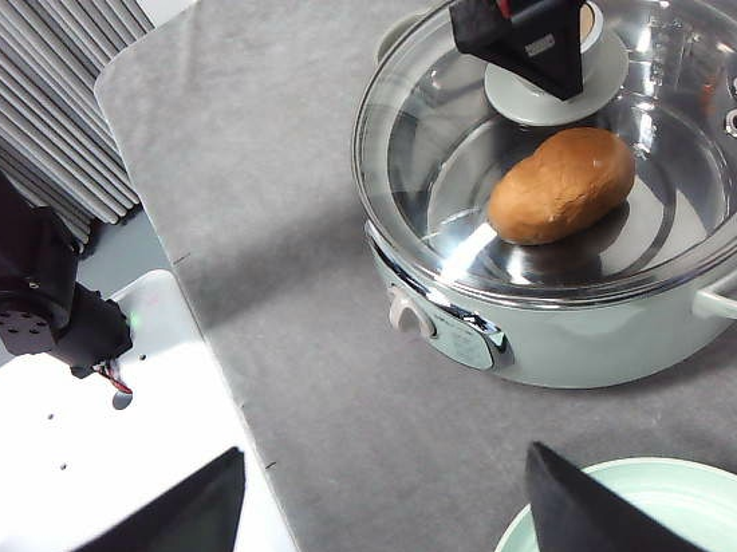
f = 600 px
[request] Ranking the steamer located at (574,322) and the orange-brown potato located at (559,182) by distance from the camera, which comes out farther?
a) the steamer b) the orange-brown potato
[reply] b
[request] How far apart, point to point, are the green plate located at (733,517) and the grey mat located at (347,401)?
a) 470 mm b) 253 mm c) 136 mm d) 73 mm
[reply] b
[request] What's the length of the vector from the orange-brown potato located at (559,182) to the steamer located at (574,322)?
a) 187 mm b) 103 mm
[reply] b
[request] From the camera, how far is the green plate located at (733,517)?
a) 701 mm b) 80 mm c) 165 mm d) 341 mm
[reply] d
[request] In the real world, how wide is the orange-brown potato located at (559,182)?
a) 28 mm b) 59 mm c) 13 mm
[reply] b
